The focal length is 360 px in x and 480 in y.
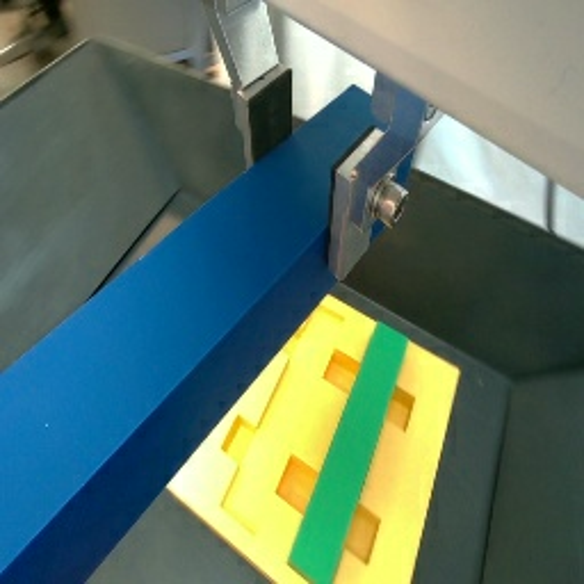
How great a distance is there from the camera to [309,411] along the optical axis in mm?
372

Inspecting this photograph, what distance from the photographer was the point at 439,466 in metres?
0.397

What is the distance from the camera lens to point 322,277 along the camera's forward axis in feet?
0.480

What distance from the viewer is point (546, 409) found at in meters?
0.388

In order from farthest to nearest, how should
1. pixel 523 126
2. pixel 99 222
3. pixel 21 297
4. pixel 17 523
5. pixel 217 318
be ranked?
pixel 99 222, pixel 21 297, pixel 217 318, pixel 17 523, pixel 523 126

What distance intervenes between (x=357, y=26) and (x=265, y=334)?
0.080 m

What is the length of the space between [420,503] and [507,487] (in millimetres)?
116

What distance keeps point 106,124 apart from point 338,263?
0.522 m

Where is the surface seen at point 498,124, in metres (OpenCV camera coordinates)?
(0.038, -0.022, 0.062)

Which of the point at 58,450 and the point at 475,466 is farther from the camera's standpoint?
the point at 475,466

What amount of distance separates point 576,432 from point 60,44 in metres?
2.421

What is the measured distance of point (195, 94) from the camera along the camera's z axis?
1.605ft

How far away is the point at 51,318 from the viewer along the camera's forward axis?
0.464 meters

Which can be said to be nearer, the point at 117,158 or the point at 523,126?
the point at 523,126

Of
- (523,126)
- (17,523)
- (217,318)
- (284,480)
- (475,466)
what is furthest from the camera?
(475,466)

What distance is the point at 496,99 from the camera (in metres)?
0.061

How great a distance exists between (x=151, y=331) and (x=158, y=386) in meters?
0.015

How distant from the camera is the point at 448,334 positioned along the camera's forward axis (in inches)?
18.16

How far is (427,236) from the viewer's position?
419 mm

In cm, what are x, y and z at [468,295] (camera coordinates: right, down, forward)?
(21.9, 0.3, 42.4)

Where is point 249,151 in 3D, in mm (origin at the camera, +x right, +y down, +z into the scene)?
(-15, -44, 149)

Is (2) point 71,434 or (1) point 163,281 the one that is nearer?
(2) point 71,434

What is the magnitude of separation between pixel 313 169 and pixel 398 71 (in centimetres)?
7.7
